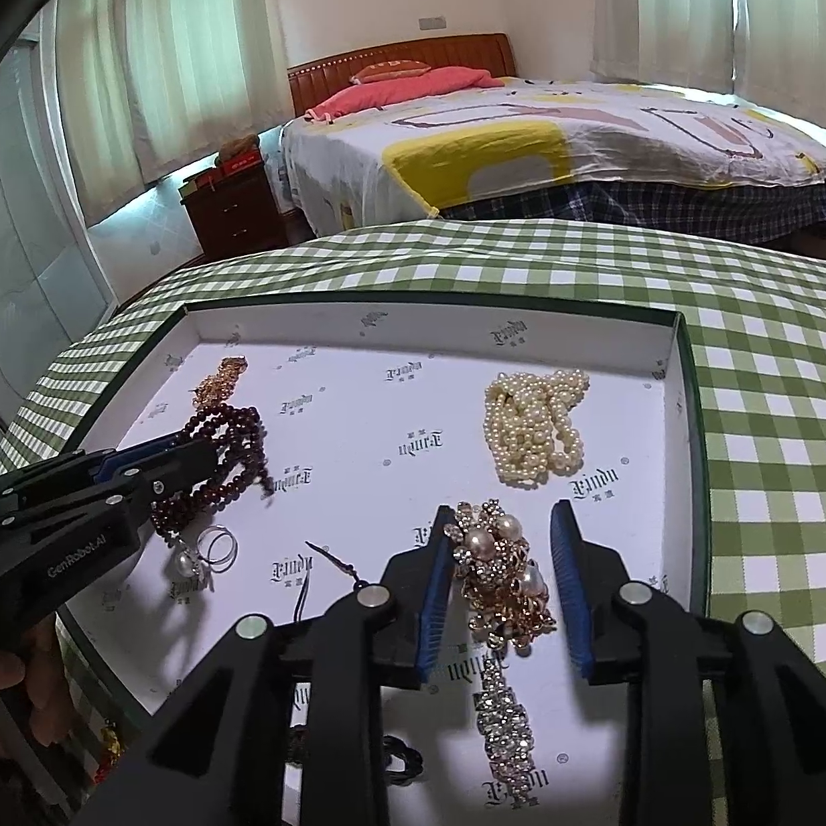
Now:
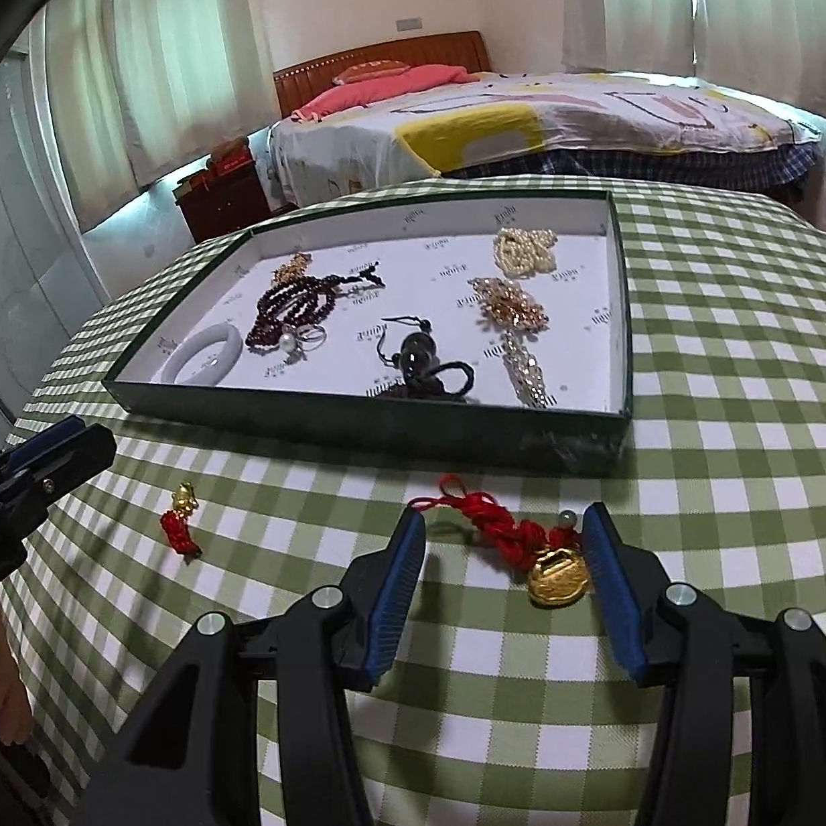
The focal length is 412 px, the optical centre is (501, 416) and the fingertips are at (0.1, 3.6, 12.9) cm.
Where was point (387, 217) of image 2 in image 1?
[338, 315]
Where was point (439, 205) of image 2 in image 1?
[409, 307]
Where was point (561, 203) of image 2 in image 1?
[597, 323]
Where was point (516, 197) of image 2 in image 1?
[528, 307]
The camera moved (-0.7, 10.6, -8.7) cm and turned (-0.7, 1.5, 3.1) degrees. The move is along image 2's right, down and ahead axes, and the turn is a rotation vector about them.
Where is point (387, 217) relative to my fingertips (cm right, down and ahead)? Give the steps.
Match in image 1: (338, 315)
Lens distortion: too large to triangulate
Estimated depth ≈ 29.1 cm
Right of the camera ≈ -9.1 cm
Down from the camera ≈ -15.9 cm
From the fingertips = (right, down, depth) − fingertips = (-9.1, -15.9, 29.1) − (0.1, 3.6, 12.9) = (-9.2, -19.5, 16.2) cm
Between the fingers? no
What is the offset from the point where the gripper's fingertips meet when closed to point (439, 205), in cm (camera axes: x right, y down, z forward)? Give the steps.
Match in image 1: (409, 307)
Lens distortion: too large to triangulate
Estimated depth ≈ 27.9 cm
Right of the camera ≈ -4.7 cm
Down from the camera ≈ -16.0 cm
From the fingertips = (right, down, depth) − fingertips = (-4.7, -16.0, 27.9) − (0.1, 3.6, 12.9) = (-4.8, -19.6, 15.0) cm
Between the fingers? no
